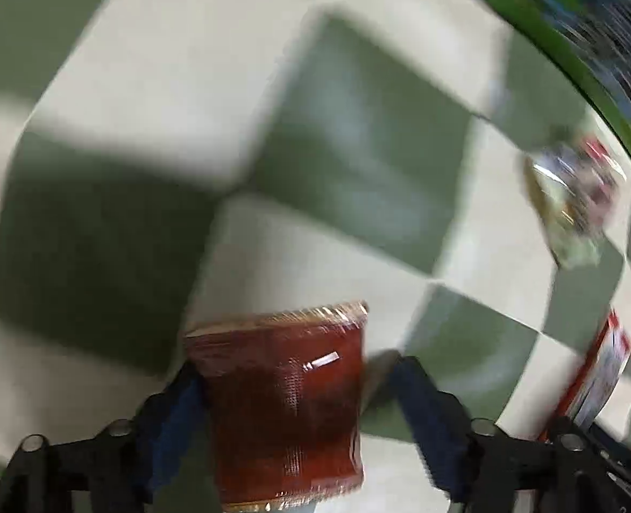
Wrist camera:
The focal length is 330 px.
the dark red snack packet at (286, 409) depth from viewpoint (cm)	10.2
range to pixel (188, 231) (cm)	9.3
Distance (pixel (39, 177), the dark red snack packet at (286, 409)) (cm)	11.7
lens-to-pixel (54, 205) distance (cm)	8.1
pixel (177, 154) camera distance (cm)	8.9
